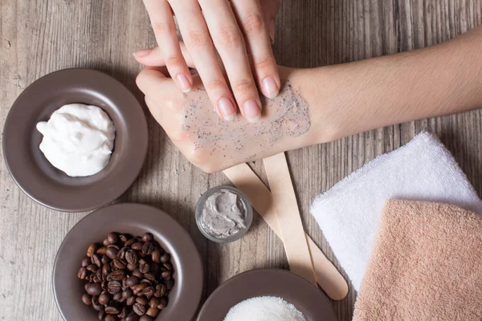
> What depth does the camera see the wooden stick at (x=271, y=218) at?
Roughly 0.456 m from the viewpoint.
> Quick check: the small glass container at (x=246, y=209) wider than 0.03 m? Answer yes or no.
Yes
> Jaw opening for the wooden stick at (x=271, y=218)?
0.020 m, roughly.
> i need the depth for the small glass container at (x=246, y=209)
Its depth is about 0.439 m.
